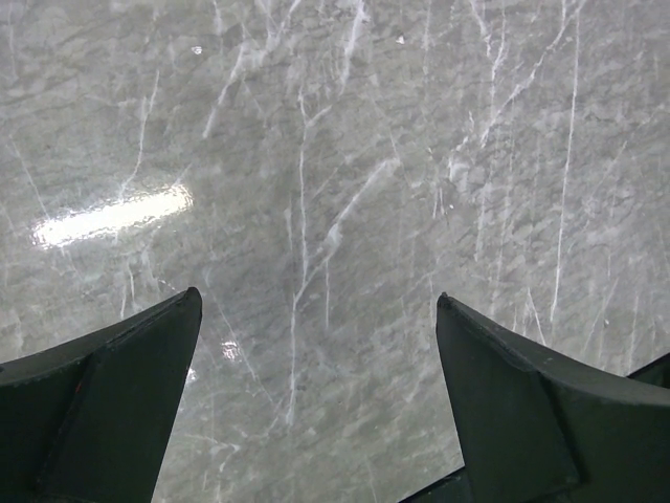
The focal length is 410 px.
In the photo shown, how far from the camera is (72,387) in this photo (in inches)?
3.04

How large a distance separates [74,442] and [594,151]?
1.712 ft

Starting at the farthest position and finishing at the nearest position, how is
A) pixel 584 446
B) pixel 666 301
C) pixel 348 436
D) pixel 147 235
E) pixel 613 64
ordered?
pixel 666 301, pixel 613 64, pixel 348 436, pixel 147 235, pixel 584 446

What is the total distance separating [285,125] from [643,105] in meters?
0.425

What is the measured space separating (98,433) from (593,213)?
50.4 cm

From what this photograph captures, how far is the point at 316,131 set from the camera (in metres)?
0.346

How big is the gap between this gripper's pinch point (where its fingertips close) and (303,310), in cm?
20.3

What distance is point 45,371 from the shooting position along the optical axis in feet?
0.247

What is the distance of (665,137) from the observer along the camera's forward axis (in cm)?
48.3

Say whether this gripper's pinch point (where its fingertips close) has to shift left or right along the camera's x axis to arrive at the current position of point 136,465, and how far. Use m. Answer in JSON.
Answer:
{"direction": "left", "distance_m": 0.044}

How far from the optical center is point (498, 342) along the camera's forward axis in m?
0.098

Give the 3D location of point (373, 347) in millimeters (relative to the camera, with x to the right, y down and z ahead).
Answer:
(36, 84, 371)

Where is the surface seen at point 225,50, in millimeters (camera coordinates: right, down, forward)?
(-85, -160, 320)

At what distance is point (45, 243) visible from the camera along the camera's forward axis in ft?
0.941

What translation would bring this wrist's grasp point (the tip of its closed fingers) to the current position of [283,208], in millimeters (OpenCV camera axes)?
(-36, -56, 191)

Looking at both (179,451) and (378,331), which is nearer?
(179,451)

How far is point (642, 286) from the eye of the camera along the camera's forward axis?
18.92 inches

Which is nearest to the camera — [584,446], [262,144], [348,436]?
[584,446]

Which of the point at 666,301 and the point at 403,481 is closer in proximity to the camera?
the point at 403,481

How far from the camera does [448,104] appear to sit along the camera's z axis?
1.267 ft

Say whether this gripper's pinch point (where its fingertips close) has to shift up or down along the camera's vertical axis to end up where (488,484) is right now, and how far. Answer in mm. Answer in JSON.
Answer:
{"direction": "down", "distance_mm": 39}

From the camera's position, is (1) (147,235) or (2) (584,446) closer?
(2) (584,446)

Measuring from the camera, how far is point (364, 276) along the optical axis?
1.200 ft

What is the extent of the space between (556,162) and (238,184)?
33.2 cm

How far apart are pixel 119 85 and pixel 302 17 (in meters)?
0.155

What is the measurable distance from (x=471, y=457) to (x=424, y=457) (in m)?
0.318

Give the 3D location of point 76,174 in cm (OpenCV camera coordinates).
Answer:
(-18.4, -5.7, 29.1)
